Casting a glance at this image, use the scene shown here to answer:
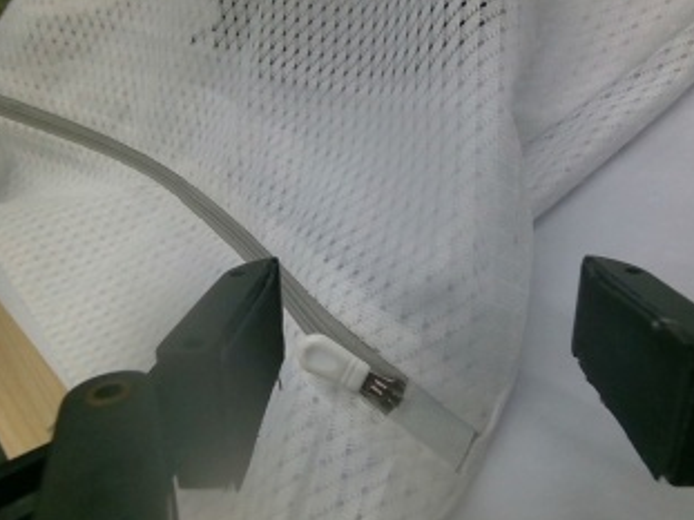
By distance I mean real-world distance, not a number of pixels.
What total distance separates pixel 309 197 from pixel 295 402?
8.8 cm

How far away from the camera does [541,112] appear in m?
0.180

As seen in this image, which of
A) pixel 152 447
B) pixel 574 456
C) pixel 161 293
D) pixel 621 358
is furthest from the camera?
pixel 161 293

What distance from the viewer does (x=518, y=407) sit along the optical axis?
143 millimetres

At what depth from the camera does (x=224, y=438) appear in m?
0.075

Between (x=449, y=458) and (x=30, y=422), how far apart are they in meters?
0.192

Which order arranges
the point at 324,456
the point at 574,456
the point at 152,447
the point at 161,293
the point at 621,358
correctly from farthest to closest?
the point at 161,293 → the point at 324,456 → the point at 574,456 → the point at 621,358 → the point at 152,447

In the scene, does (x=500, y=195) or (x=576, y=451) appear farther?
(x=500, y=195)

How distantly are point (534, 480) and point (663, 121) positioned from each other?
0.441 ft

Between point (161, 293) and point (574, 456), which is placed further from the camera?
point (161, 293)

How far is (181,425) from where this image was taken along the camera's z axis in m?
0.073

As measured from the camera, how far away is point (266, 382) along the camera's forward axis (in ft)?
0.305

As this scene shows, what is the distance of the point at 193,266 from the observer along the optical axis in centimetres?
22.2

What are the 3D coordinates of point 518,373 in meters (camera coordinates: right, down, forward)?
(0.054, 0.036, 0.148)

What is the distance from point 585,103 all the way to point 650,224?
53mm

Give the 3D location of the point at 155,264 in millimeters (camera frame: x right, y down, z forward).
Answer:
(-88, 2, 231)

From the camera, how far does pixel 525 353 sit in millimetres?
150

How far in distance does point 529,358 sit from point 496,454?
31mm

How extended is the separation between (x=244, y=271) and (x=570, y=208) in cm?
12.2

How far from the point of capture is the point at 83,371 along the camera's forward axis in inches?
8.39

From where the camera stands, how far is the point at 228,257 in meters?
0.216

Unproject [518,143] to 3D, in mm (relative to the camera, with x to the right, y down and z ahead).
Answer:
(63, -43, 173)

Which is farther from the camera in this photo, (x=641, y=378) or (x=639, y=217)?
(x=639, y=217)
